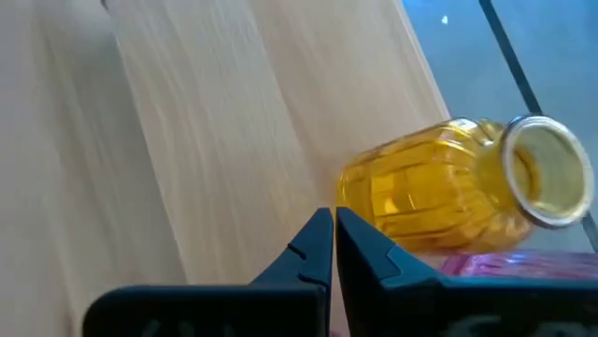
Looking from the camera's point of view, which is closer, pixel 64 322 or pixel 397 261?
pixel 397 261

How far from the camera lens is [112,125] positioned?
21.2 cm

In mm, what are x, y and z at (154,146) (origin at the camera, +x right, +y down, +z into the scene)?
(-87, -13, 174)

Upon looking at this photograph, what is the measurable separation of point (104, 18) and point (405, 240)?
261mm

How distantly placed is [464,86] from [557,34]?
74.0 centimetres

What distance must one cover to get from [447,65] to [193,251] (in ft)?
4.919

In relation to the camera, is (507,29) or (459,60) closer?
(459,60)

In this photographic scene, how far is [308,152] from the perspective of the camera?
0.195m

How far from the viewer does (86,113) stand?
210mm

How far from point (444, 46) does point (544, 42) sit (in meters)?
0.632

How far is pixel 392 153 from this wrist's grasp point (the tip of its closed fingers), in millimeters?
59

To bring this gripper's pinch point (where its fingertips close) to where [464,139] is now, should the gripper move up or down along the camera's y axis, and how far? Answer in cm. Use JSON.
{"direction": "up", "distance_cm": 3.1}

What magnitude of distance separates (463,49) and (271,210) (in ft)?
5.194

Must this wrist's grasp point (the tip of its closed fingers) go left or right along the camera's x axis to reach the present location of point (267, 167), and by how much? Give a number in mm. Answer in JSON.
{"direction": "left", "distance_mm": 33}

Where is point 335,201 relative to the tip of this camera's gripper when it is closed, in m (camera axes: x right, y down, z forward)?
(0.009, 0.002, 0.084)

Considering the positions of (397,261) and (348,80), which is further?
(348,80)

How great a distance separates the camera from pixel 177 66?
7.32 inches

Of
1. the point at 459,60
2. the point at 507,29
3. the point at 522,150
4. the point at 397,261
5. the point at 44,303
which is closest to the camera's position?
the point at 397,261

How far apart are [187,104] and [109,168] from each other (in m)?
0.077

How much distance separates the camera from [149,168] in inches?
8.37

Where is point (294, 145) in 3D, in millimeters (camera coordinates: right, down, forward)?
(-6, -15, 193)

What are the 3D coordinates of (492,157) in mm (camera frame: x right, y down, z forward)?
(75, -4, 120)

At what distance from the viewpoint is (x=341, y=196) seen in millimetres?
185

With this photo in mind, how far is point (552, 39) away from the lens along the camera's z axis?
1.589 m

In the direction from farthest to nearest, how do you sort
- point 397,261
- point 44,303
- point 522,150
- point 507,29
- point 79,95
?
point 507,29, point 79,95, point 44,303, point 522,150, point 397,261

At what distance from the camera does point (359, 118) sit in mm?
208

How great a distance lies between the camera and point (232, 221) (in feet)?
0.577
